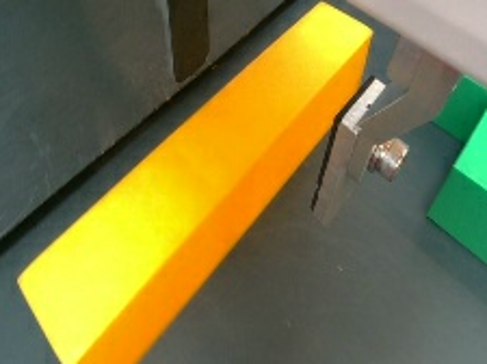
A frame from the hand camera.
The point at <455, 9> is 11.8 centimetres above the table.
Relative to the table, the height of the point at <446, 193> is 1.7 centimetres.
